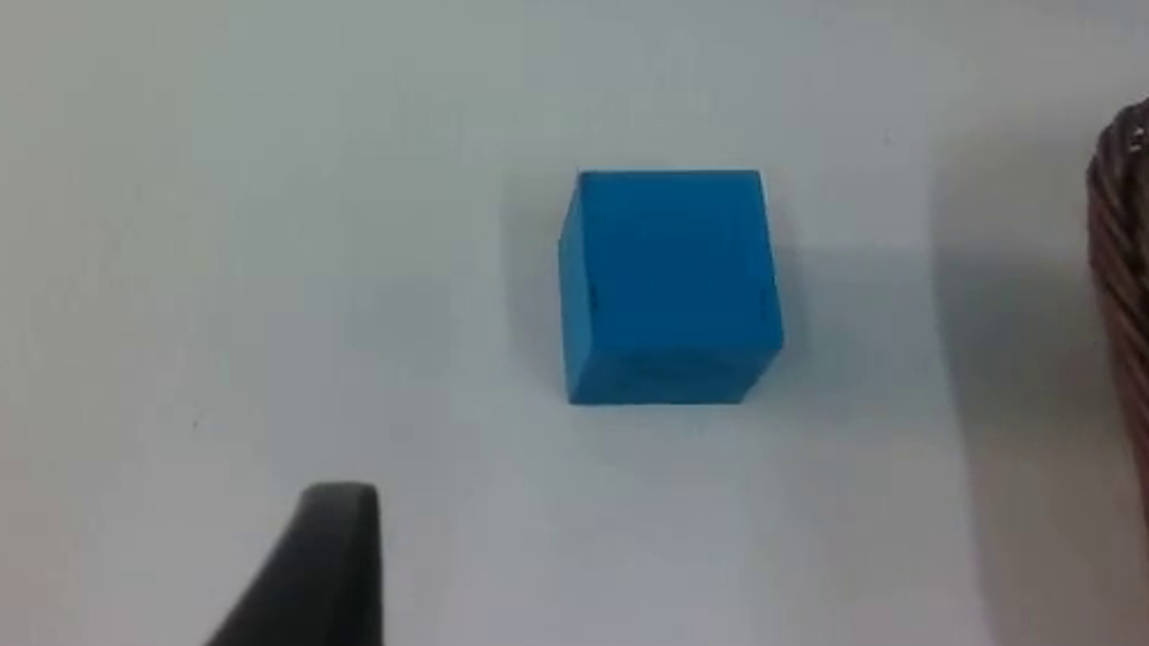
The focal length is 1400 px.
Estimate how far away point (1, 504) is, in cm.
37.6
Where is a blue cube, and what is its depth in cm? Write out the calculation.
Position in the image: (672, 309)
Endpoints: (671, 173), (671, 401)
Apparent size = 401 - 173 = 228 px
Real size ≈ 6.3 cm
Distance from the camera = focal length · real size / apparent size = 1400 · 6.3 / 228 = 38.7 cm
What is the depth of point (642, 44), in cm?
45.1
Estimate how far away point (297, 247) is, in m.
0.414
